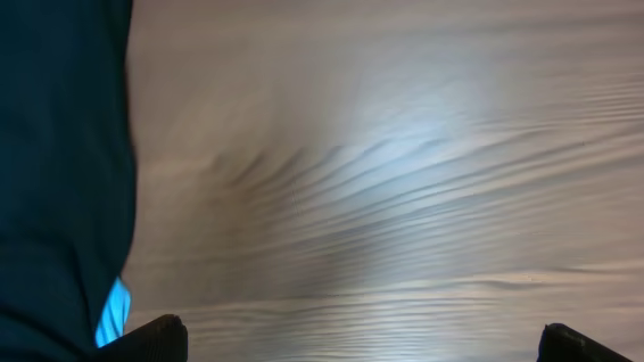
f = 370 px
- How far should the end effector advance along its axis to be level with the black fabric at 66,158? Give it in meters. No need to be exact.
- Looks like 0.18 meters.
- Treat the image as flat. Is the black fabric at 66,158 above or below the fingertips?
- In the image, the black fabric at 66,158 is above the fingertips.
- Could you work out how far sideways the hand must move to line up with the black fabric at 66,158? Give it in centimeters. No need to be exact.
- 22 centimeters to the left, more or less.
